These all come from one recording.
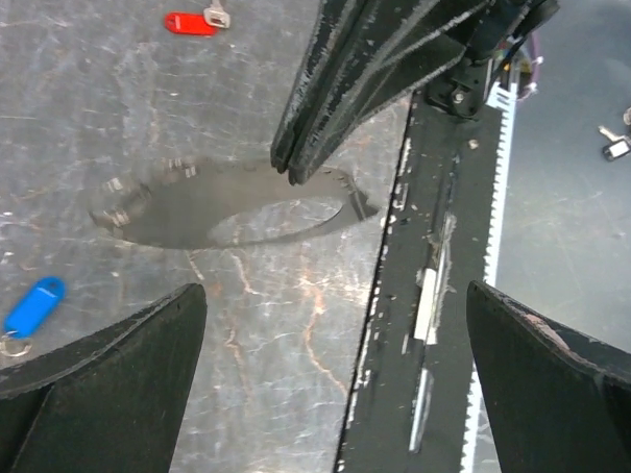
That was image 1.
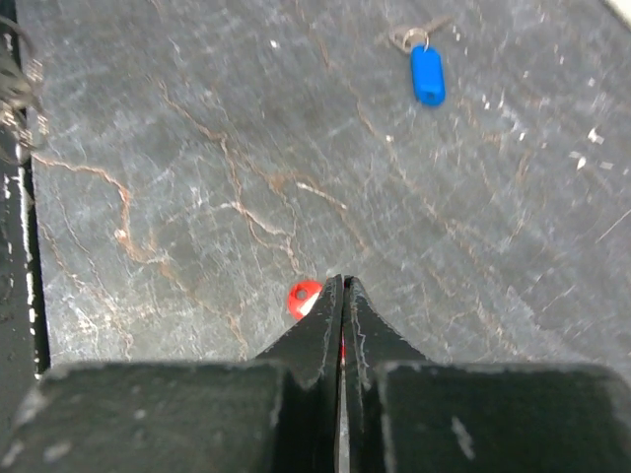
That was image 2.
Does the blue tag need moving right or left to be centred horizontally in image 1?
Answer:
right
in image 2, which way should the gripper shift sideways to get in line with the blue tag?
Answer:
right
